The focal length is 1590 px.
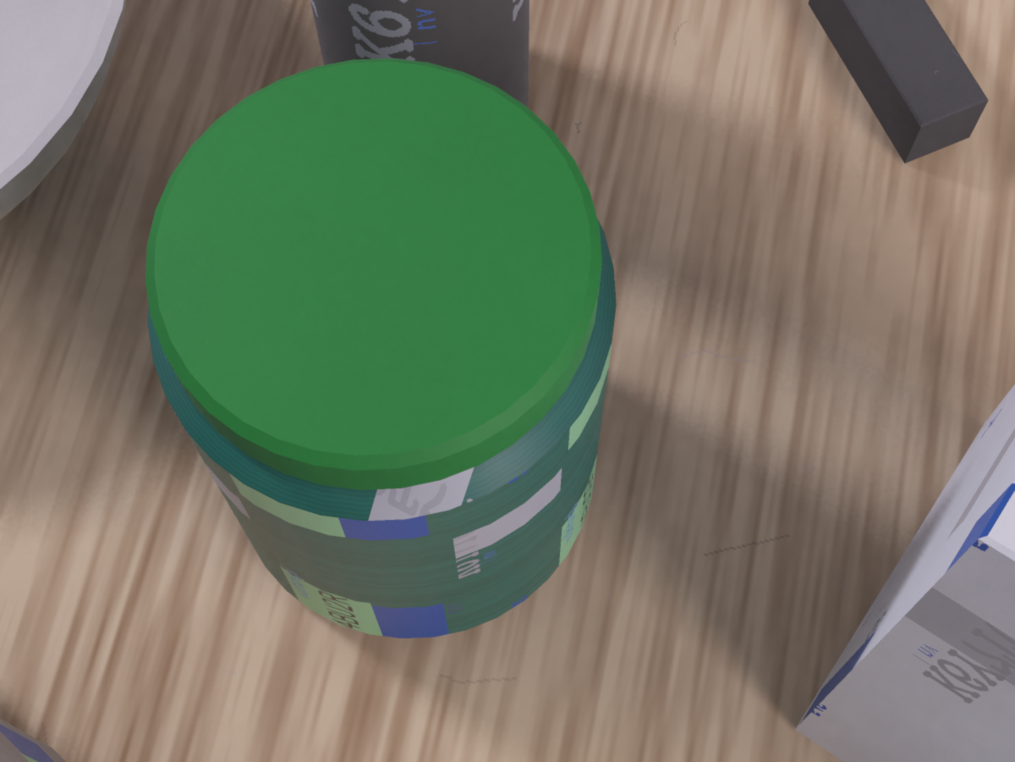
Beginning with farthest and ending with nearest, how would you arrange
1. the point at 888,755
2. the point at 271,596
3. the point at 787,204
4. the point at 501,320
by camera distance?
the point at 787,204 → the point at 271,596 → the point at 888,755 → the point at 501,320

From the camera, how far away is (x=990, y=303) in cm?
41.3

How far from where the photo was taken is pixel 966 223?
0.421 m

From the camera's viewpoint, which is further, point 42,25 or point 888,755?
point 42,25

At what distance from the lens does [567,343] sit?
0.276m

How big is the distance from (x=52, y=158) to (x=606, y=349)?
0.511ft

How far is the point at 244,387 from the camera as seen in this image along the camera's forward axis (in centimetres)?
27.4

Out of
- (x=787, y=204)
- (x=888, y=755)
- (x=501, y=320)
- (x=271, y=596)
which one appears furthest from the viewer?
(x=787, y=204)

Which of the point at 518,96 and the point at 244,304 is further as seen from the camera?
the point at 518,96

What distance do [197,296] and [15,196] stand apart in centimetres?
11.4

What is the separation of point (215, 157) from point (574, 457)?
9.0 centimetres

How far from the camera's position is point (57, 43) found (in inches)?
16.85

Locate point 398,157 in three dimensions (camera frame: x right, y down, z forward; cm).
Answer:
(-2.0, -4.1, 29.0)

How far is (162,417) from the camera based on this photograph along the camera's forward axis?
0.403 meters

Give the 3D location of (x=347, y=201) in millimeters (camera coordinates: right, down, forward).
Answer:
(-29, -32, 287)

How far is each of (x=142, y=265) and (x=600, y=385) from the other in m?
0.167

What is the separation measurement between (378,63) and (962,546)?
0.138m

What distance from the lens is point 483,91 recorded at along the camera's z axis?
29.5 cm

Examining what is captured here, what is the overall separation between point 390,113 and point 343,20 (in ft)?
0.252

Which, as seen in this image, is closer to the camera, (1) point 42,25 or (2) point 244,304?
(2) point 244,304

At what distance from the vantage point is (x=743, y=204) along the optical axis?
424 mm

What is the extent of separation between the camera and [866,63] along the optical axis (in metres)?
0.425

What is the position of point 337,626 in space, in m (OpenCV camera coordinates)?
(-0.041, 0.059, 0.383)
